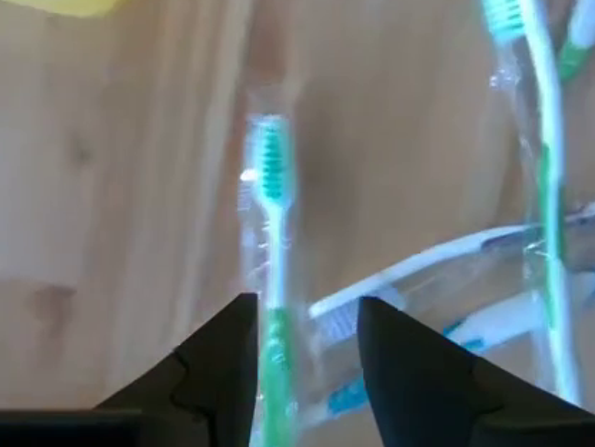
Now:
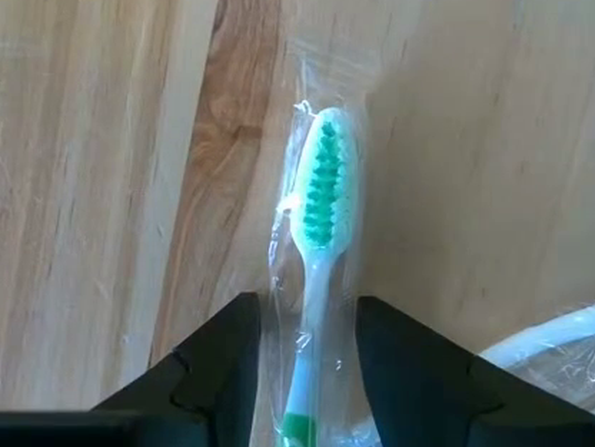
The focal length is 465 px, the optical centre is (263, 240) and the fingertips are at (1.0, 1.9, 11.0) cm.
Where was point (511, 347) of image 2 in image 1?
[421, 257]
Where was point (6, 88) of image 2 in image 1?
[110, 102]
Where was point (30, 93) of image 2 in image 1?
[124, 105]
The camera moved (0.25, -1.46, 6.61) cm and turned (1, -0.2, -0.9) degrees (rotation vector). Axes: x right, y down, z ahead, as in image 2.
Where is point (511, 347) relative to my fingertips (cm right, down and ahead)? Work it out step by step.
Same point in image 1: (421, 257)
Lens distortion: small
Corrected for the turn = (421, 257) rotated by (-1, 0.2, 0.9) degrees = (423, 268)
Shift in x = 423 − 511 = -88 px
Pixels from centre = 423 − 263 = 160 px
Depth = (focal length × move right − pixels from centre × move ahead) ÷ shift = (465 × 0.25 − 160 × 6.61) ÷ (-88) = (116.25 − 1057.6) ÷ (-88) = -941.35 ÷ (-88) = 10.7 cm
Right of the camera = (x − centre x) × depth ÷ focal length = (511 − 263) × 10.7 ÷ 465 = 5.7 cm
Down from the camera = (y − centre y) × depth ÷ focal length = (347 − 240) × 10.7 ÷ 465 = 2.5 cm
From the fingertips = (right, down, depth) − fingertips = (5.7, 2.5, 10.7) − (1.0, 1.9, 11.0) = (4.7, 0.6, -0.3) cm
If I closed now, would that point be between the fingertips? maybe
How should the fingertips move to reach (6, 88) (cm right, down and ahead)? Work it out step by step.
Same point in image 1: (110, 102)
Lens distortion: small
Corrected for the turn = (110, 102) rotated by (-1, 0.2, 0.9) degrees = (115, 109)
Shift in x = 115 − 6 = 109 px
Pixels from centre = 115 − 263 = -148 px
Depth = (focal length × move right − pixels from centre × move ahead) ÷ shift = (465 × 0.25 − (-148) × 6.61) ÷ 109 = (116.25 − (-978.28)) ÷ 109 = 1094.53 ÷ 109 = 10.0 cm
Right of the camera = (x − centre x) × depth ÷ focal length = (6 − 263) × 10.0 ÷ 465 = -5.5 cm
Down from the camera = (y − centre y) × depth ÷ focal length = (88 − 240) × 10.0 ÷ 465 = -3.3 cm
From the fingertips = (right, down, depth) − fingertips = (-5.5, -3.3, 10.0) − (1.0, 1.9, 11.0) = (-6.5, -5.2, -1.0) cm
If I closed now, would that point be between the fingertips? no
